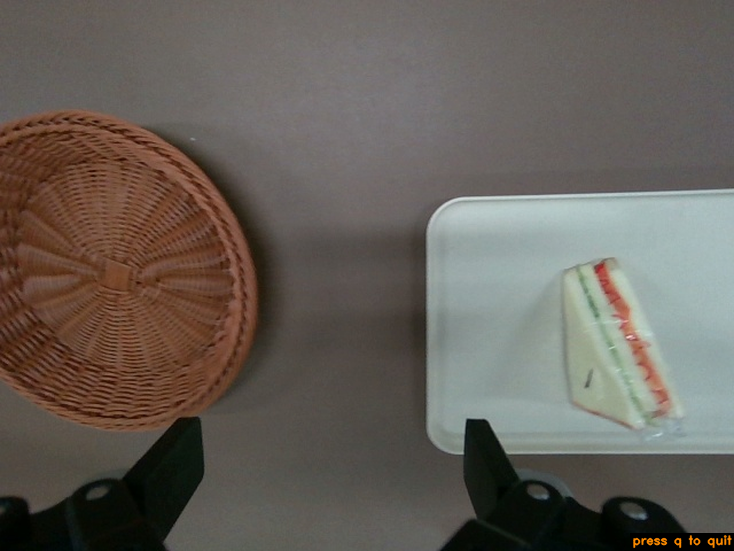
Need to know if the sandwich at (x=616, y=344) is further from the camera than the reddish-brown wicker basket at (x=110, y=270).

no

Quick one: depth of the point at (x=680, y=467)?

It's about 466 mm away.

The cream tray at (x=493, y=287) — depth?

Maybe 427 mm.

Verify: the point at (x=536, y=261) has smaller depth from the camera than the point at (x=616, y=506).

no

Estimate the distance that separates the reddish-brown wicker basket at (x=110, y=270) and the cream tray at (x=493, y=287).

Estimated: 374 mm.

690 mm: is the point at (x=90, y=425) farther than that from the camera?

no

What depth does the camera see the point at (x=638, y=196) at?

Around 397 mm.

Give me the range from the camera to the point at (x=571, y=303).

Approximately 413 mm.

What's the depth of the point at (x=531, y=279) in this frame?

Somewhere near 423 mm.

